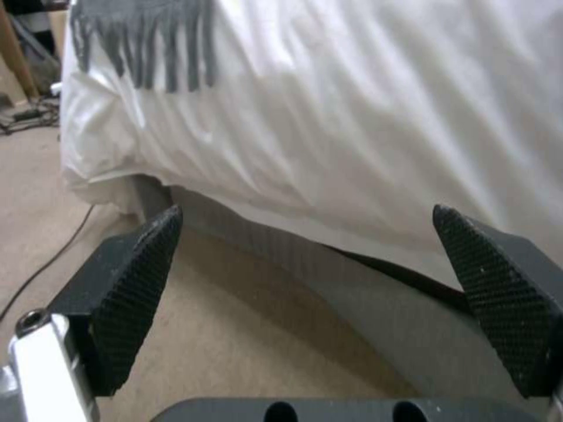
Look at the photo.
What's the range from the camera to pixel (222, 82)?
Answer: ~40.4 cm
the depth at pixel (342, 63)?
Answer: ~30.1 cm
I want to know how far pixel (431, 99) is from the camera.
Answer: ~26.6 cm
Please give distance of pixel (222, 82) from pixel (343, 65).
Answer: ~18.2 cm
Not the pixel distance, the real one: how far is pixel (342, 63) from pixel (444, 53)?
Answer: ~9.5 cm
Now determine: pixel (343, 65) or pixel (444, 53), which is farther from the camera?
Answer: pixel (343, 65)
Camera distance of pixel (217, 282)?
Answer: ~75.4 cm
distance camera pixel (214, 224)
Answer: ~84.1 cm
